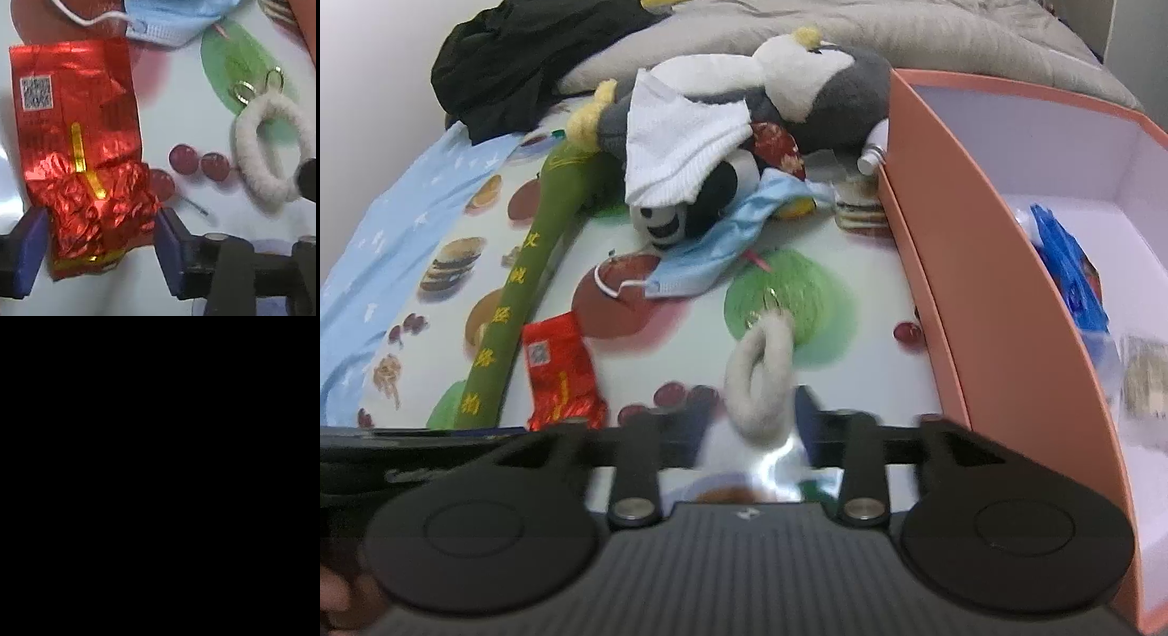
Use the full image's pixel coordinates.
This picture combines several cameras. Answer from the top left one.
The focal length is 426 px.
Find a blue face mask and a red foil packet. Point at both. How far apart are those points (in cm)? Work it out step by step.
Blue face mask: at (188, 1), depth ≈ 26.9 cm
Red foil packet: at (84, 148), depth ≈ 17.4 cm
Difference in the image plane ≈ 11.0 cm
Depth difference = 26.9 - 17.4 = 9.5 cm
Total distance = √(difference in the image plane² + depth difference²) = √(11.0² + 9.5²) = 14.5 cm
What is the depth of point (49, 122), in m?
0.174
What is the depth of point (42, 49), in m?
0.178
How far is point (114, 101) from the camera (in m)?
0.181
